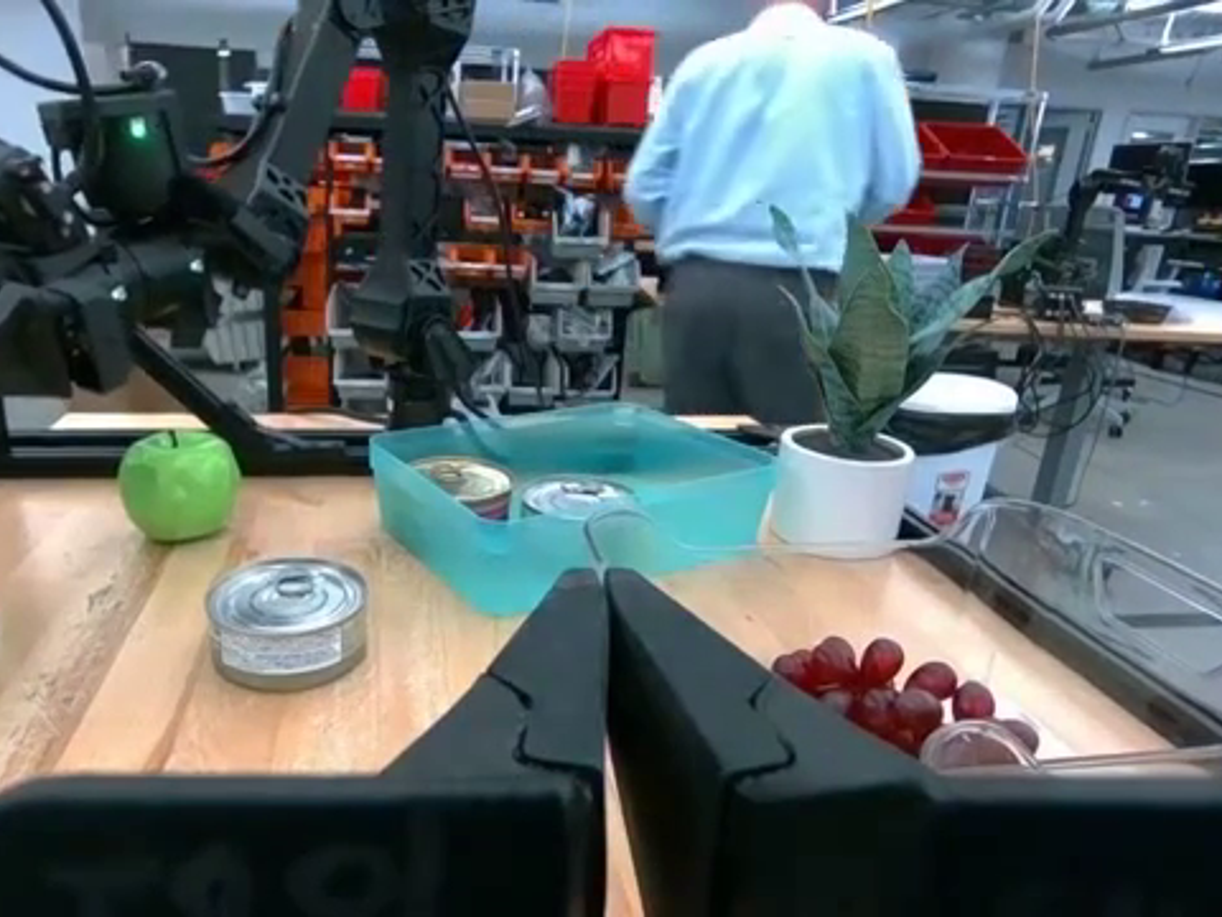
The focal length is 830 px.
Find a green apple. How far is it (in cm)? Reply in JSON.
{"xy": [176, 480], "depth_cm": 54.8}
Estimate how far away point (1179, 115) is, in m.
4.544
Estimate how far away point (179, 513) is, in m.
0.553
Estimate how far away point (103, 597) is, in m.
0.502
